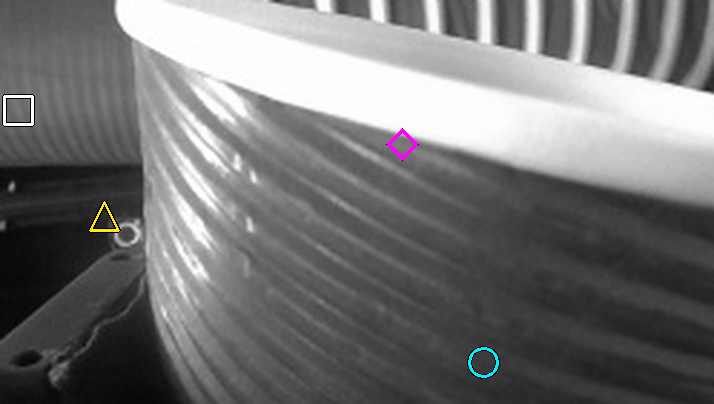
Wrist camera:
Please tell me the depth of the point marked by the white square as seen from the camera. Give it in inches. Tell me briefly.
7.2 inches.
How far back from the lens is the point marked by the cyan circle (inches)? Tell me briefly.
I'd estimate 1.8 inches.
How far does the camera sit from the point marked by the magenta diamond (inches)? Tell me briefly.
1.6 inches, roughly.
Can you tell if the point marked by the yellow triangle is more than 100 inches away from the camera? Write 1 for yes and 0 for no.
0
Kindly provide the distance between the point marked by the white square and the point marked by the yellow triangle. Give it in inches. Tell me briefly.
~50.6 inches
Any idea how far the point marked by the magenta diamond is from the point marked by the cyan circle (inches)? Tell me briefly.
I'd say 0.7 inches.
